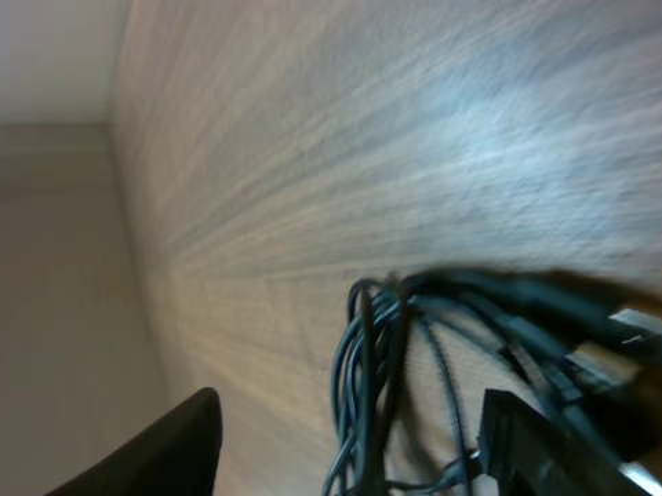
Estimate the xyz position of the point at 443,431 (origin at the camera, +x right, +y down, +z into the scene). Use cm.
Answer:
(4.2, 6.9, 16.5)

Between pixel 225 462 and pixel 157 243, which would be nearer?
pixel 225 462

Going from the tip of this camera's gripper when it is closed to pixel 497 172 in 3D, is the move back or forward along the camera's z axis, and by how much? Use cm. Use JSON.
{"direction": "forward", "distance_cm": 2.8}

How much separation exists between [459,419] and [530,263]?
65mm

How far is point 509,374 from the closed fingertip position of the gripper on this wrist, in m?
0.060

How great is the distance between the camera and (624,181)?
0.309 feet

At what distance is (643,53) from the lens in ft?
0.284

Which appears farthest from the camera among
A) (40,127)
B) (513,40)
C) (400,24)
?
(40,127)

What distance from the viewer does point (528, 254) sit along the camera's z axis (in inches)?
4.68

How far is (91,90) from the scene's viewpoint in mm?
681

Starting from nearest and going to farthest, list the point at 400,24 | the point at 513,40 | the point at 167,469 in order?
1. the point at 167,469
2. the point at 513,40
3. the point at 400,24

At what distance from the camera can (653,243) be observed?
0.092 meters

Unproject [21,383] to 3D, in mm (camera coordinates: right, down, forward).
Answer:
(-476, 210, 716)

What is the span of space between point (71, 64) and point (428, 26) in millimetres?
604

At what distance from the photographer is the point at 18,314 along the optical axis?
2.377ft

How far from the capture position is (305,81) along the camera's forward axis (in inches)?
7.94

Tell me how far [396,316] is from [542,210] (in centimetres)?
7.2

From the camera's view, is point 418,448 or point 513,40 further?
point 418,448

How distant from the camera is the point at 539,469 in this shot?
0.068 m

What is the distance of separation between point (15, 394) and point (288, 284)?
0.673 m

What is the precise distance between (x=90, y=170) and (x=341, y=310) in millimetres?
742

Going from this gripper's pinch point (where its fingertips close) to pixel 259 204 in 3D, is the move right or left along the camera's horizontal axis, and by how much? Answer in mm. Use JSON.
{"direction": "left", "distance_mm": 48}

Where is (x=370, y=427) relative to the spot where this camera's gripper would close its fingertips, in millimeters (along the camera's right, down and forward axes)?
(10, 36, 80)

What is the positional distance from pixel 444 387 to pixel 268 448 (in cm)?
24.8

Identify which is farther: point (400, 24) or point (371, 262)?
point (371, 262)

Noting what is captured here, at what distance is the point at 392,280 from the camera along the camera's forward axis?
0.571 ft

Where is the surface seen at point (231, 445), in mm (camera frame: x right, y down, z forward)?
(-102, 204, 467)
